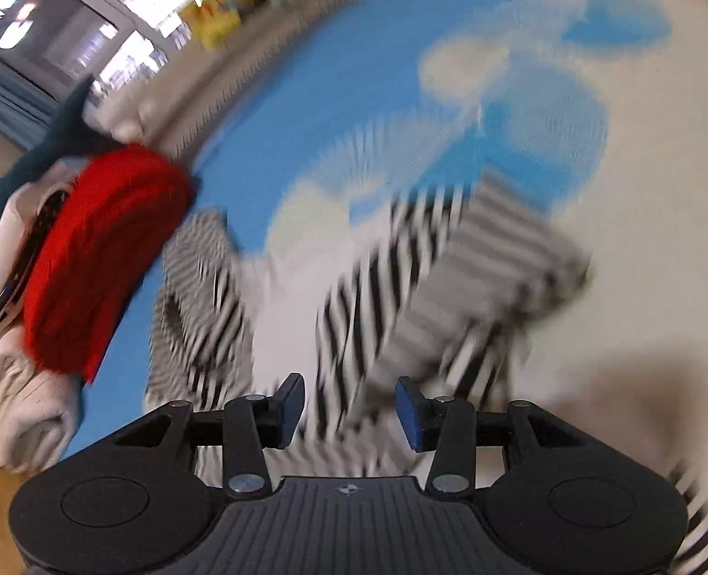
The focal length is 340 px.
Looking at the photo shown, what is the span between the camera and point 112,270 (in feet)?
1.994

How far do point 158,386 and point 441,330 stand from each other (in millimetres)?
389

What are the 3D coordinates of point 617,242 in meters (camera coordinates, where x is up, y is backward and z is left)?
(0.034, -0.191, -0.187)

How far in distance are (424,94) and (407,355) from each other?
32.8 cm

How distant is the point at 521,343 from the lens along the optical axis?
207 mm

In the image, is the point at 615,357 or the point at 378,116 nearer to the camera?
the point at 615,357

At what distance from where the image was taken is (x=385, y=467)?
8.37 inches

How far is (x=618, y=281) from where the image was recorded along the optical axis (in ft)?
0.598

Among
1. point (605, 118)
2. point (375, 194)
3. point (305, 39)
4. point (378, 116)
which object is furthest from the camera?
point (305, 39)

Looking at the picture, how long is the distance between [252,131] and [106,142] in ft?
1.314

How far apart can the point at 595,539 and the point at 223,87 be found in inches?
48.86

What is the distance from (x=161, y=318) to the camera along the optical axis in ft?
1.520

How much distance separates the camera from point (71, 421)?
626 millimetres

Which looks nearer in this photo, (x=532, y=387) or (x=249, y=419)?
(x=249, y=419)

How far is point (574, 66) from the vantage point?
0.267 m

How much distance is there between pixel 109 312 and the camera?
648mm

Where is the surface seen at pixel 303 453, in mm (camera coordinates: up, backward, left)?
(-133, -253, 41)

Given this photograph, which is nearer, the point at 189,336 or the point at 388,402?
the point at 388,402

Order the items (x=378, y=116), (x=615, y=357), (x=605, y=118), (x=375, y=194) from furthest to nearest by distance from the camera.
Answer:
1. (x=378, y=116)
2. (x=375, y=194)
3. (x=605, y=118)
4. (x=615, y=357)

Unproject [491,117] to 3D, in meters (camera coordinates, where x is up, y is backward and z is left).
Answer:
(0.176, -0.304, -0.141)

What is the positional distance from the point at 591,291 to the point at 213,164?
29.93 inches

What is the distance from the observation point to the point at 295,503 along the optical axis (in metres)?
0.050

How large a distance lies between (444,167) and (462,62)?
201 millimetres
